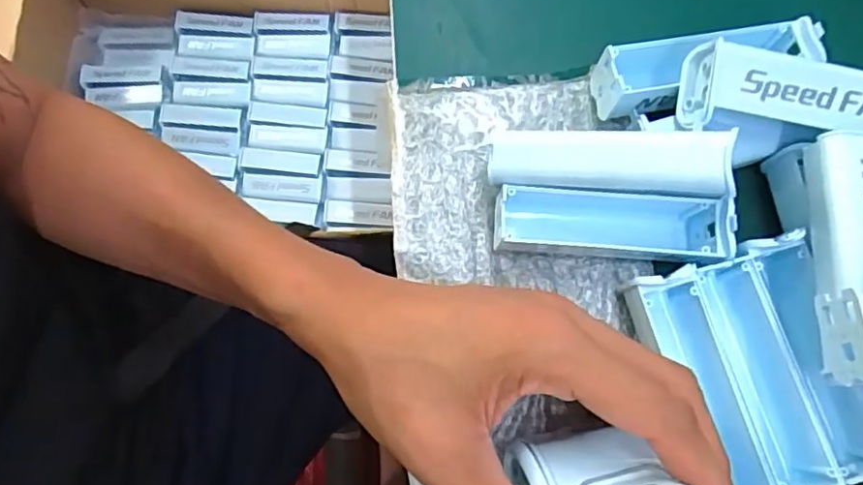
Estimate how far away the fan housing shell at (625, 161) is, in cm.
26.1
